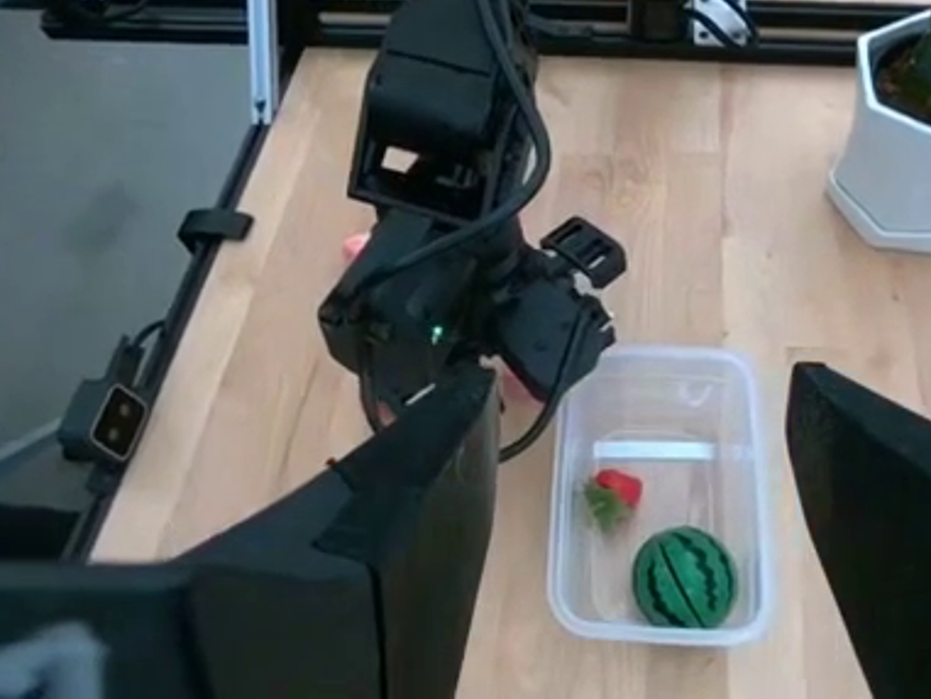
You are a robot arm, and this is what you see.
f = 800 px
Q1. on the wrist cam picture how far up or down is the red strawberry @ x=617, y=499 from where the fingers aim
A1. Roughly 0.264 m down.

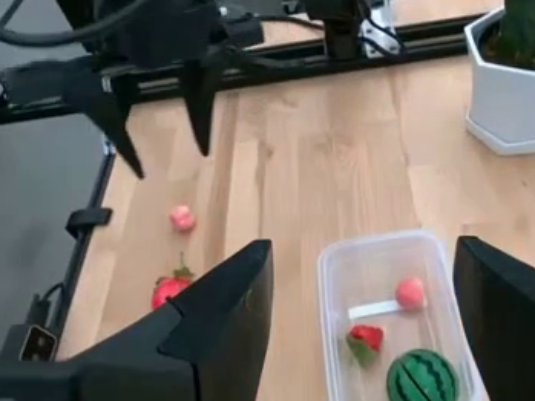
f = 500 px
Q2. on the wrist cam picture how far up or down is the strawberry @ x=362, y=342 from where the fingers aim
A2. Roughly 0.259 m down.

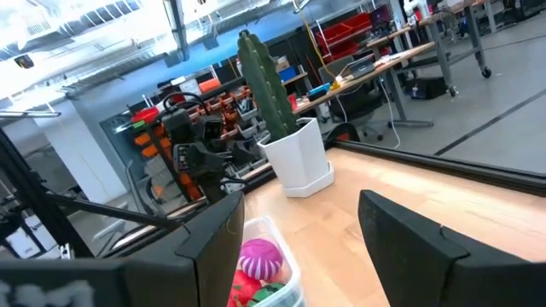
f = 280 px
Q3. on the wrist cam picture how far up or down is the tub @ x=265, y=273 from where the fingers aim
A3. Roughly 0.191 m down.

